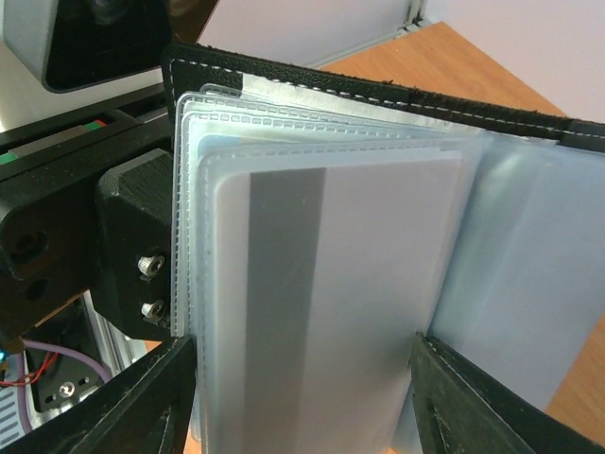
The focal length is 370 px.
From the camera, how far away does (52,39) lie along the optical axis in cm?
6.4

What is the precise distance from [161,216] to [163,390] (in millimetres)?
38

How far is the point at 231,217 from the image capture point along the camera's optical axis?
6.4 cm

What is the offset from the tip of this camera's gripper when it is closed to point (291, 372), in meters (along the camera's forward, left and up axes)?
(-0.013, 0.002, 0.001)

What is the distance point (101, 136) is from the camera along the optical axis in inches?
3.76

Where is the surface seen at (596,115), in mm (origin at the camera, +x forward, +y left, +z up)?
(549, -442, 162)

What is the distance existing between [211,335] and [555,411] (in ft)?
1.463

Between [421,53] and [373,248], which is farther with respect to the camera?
[421,53]

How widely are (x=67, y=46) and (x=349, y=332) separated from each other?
0.079m

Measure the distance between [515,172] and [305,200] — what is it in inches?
1.74

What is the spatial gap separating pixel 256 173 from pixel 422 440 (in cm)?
7.5

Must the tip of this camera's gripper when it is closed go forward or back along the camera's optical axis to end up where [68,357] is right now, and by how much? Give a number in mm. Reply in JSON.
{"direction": "forward", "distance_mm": 314}

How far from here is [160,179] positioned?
0.301ft

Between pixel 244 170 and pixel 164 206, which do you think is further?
pixel 164 206

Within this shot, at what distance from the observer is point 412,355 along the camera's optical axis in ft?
0.311

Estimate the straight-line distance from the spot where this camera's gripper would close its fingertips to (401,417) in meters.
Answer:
0.034

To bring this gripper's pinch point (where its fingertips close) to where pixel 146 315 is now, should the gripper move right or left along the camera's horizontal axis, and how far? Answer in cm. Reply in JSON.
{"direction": "left", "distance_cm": 4.6}

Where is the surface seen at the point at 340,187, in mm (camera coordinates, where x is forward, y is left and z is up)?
(67, -7, 7)

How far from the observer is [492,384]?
0.065 meters

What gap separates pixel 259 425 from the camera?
0.285 feet

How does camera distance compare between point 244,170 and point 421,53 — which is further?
point 421,53

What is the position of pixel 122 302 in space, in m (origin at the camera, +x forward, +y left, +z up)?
(0.108, 0.052, -0.023)

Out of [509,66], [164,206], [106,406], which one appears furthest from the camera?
[509,66]

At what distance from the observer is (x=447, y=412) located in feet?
0.250

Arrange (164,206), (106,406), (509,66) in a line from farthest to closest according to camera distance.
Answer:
1. (509,66)
2. (164,206)
3. (106,406)

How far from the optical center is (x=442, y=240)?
78 millimetres
